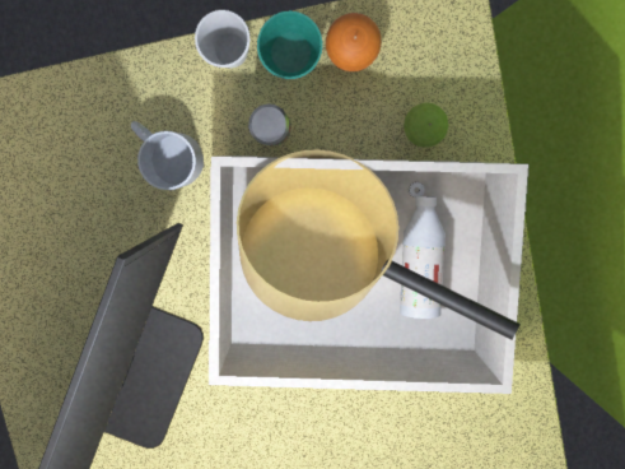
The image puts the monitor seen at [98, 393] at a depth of 0.825 metres.
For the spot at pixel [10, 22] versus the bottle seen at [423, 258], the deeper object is the spot at pixel [10, 22].
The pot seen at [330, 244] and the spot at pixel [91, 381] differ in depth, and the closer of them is the spot at pixel [91, 381].
